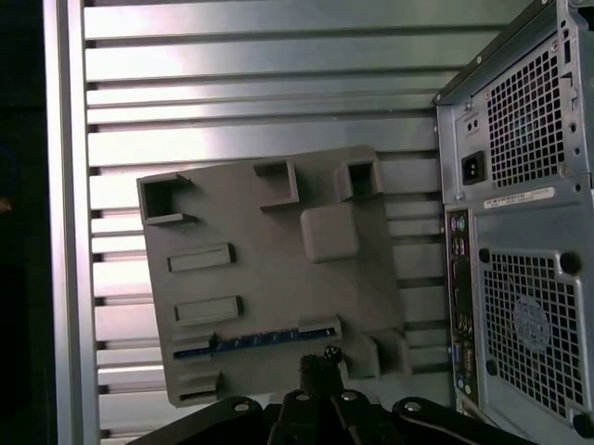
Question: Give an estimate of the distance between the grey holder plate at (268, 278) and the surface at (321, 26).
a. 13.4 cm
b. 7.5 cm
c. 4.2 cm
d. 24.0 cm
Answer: d

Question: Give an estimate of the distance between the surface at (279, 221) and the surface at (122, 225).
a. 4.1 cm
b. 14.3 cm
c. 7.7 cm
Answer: b

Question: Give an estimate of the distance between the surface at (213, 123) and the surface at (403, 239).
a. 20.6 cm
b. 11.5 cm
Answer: a

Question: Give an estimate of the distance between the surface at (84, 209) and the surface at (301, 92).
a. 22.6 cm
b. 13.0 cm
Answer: a

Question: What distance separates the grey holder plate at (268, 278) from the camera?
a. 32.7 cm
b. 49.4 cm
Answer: a

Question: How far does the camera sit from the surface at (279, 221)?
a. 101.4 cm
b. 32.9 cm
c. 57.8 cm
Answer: b

